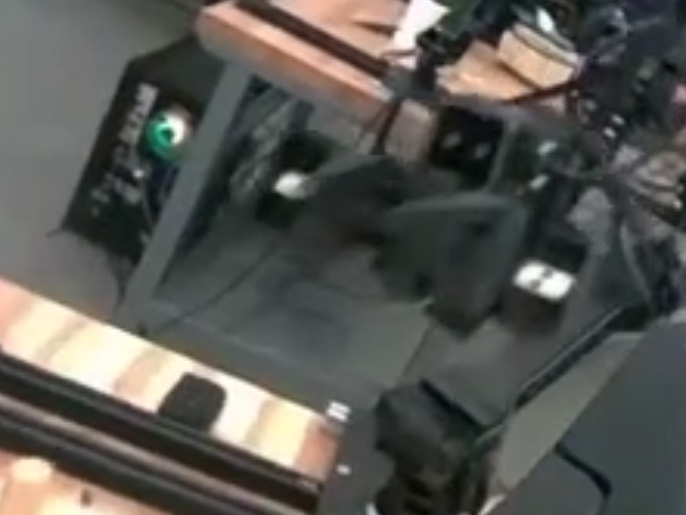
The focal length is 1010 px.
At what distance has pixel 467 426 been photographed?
2.472ft

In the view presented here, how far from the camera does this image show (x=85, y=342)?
0.963 metres

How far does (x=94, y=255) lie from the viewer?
2872 mm

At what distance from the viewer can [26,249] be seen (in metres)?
2.787

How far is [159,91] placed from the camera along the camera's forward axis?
272.0cm

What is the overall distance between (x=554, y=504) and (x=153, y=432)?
83.8cm

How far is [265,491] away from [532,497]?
0.834 metres

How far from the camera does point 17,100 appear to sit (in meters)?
3.564

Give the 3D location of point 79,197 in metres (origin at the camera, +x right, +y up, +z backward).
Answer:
(-0.667, 0.166, -2.914)

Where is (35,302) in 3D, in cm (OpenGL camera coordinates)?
(-26.0, -3.8, -98.9)

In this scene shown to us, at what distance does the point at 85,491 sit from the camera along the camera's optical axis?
83.0 centimetres

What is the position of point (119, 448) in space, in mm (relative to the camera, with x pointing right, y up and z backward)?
(-165, -148, -864)

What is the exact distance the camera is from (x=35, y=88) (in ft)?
12.148

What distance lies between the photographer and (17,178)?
122.45 inches
